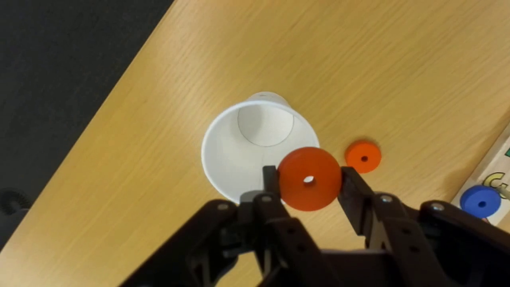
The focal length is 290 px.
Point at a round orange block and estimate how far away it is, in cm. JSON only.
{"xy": [308, 168], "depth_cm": 16.0}
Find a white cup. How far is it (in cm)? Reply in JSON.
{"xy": [259, 130], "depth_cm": 32.2}
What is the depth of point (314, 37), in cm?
28.6
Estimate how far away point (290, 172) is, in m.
0.16
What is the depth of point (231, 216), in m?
0.12
